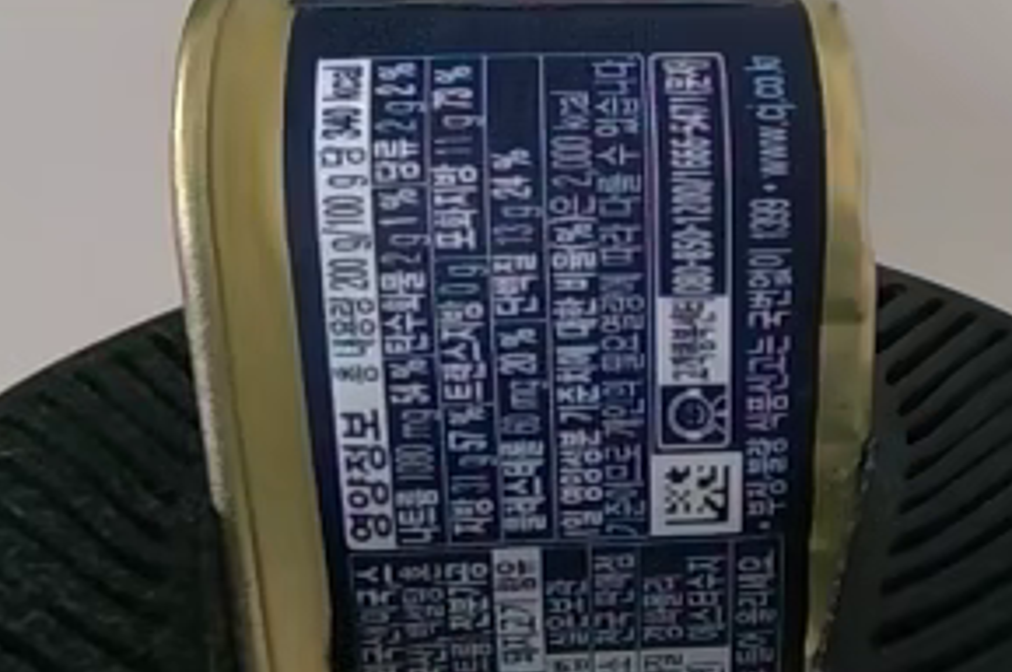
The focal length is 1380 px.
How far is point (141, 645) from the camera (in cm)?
8.0
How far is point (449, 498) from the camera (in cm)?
9.4
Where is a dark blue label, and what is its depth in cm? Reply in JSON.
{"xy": [562, 190], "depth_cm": 9.0}
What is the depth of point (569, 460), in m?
0.095
